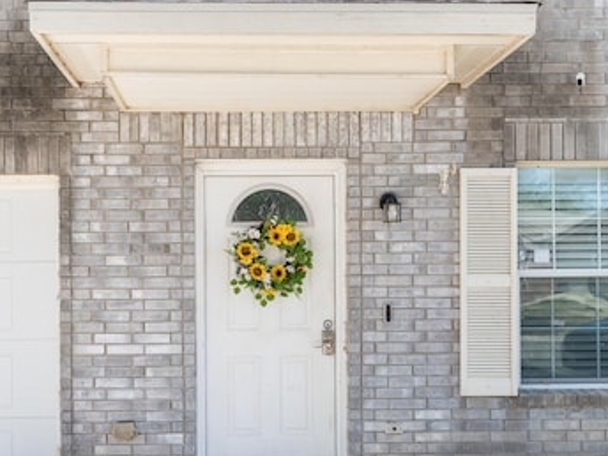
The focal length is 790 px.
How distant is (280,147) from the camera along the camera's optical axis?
5263 millimetres

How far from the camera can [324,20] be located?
3.99 m

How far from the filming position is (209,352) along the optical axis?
5.35m

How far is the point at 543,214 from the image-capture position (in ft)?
18.2

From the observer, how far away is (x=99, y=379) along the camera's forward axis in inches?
204

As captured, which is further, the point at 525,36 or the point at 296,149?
the point at 296,149

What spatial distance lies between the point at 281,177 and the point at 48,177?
5.16ft

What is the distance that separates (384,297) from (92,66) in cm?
238

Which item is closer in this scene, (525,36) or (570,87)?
(525,36)

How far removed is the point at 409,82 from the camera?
4.69 metres

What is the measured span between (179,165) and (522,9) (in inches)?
92.2

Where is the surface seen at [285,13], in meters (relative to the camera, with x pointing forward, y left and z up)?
(3.98, 0.09, 1.07)

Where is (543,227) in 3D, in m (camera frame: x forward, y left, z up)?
(5.53, -1.64, 0.00)

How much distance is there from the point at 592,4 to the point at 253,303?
304cm

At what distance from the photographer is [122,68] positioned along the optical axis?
4381 millimetres

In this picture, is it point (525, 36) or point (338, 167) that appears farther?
point (338, 167)

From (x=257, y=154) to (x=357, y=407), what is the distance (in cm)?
181

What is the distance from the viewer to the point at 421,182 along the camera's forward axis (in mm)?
5371

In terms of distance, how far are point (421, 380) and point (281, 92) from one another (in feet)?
6.94

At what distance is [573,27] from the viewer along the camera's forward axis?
5447 mm

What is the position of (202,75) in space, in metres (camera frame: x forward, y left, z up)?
(4.51, 0.58, 0.87)
